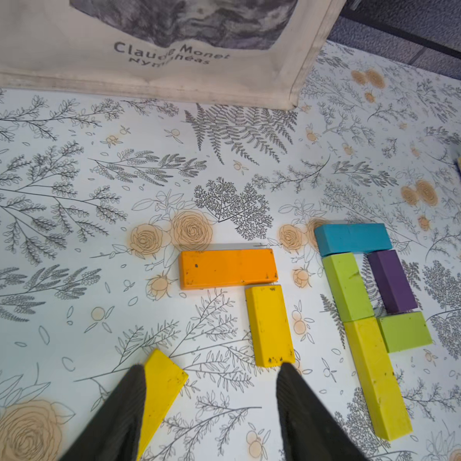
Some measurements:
- the slanted yellow block at (164, 383) forward offset from the jaw tips along the gripper's axis: 50 mm.
- the slanted yellow block at (164, 383) up/down from approach axis (gripper frame): Down by 78 mm.
- closer object to fingertips the lime block at (348, 287) vs the purple block at (391, 281): The lime block.
- forward end effector travel left to the teal block at (352, 238): 179 mm.
- the teal block at (352, 238) left/right of gripper: Right.
- TCP approach distance the orange block at (228, 268): 121 mm.
